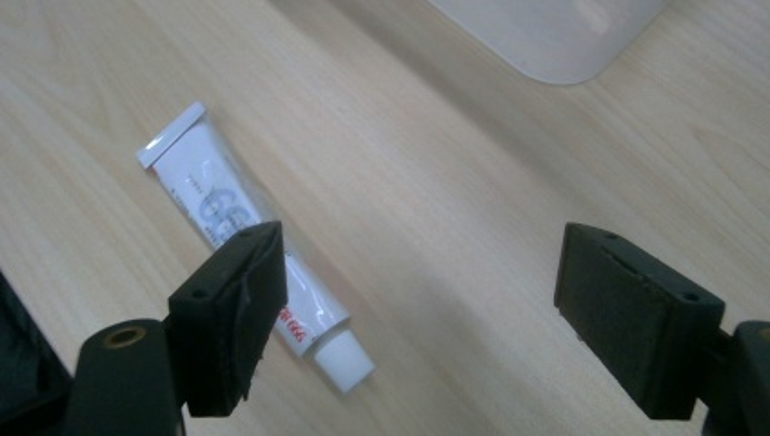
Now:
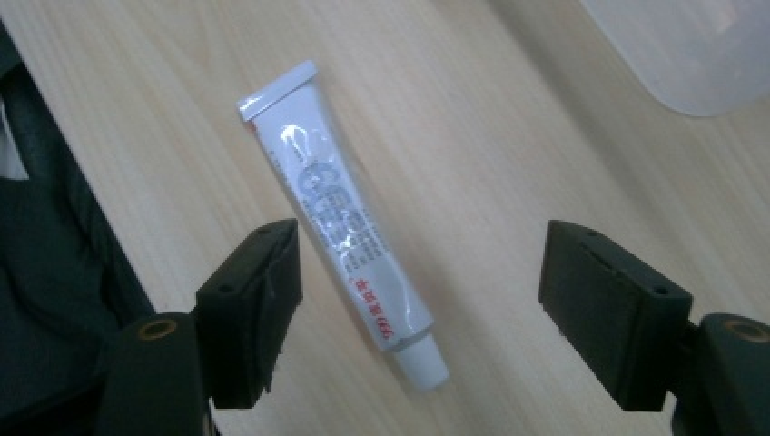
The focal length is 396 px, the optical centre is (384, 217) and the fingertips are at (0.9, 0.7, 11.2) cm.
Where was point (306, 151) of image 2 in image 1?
[203, 182]
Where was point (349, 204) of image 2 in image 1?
[248, 220]
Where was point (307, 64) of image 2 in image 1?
[196, 105]
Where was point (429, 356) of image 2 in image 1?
[350, 352]
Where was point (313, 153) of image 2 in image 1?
[210, 182]
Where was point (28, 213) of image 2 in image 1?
out of view
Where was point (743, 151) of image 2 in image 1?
[619, 105]
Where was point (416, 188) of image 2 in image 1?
[320, 197]
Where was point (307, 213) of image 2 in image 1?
[210, 238]
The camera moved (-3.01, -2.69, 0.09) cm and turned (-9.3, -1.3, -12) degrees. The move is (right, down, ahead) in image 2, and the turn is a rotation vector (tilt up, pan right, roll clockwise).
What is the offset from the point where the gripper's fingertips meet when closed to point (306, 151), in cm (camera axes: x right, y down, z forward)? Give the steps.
Match in image 1: (203, 182)
Lens distortion: small
With the camera's turn undone = (203, 182) rotated by (9.3, 1.3, 12) degrees = (226, 79)
Disparity in x = 226 - 306 = -80 px
Pixels from centre = 226 - 384 = -158 px
Depth = (focal length * move right - pixels from centre * move ahead) / disparity = (396 * (-3.01) - (-158) * 0.09) / (-80) = (-1191.96 - (-14.22)) / (-80) = -1177.74 / (-80) = 14.7 cm
Right of the camera = (x - centre x) * depth / focal length = (306 - 384) * 14.7 / 396 = -2.9 cm
Down from the camera = (y - centre y) * depth / focal length = (151 - 217) * 14.7 / 396 = -2.4 cm
From the fingertips = (right, down, depth) - fingertips = (-2.9, -2.4, 14.7) - (0.9, 0.7, 11.2) = (-3.8, -3.1, 3.5) cm
Between the fingers? no
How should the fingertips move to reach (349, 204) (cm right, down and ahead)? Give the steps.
Match in image 1: (248, 220)
Lens distortion: small
With the camera's turn undone = (248, 220) rotated by (9.3, 1.3, 12) degrees = (265, 128)
Disparity in x = 265 - 349 = -84 px
Pixels from centre = 265 - 384 = -119 px
Depth = (focal length * move right - pixels from centre * move ahead) / disparity = (396 * (-3.01) - (-119) * 0.09) / (-84) = (-1191.96 - (-10.71)) / (-84) = -1181.25 / (-84) = 14.1 cm
Right of the camera = (x - centre x) * depth / focal length = (349 - 384) * 14.1 / 396 = -1.2 cm
Down from the camera = (y - centre y) * depth / focal length = (204 - 217) * 14.1 / 396 = -0.5 cm
From the fingertips = (right, down, depth) - fingertips = (-1.2, -0.5, 14.1) - (0.9, 0.7, 11.2) = (-2.1, -1.2, 2.9) cm
Between the fingers? no
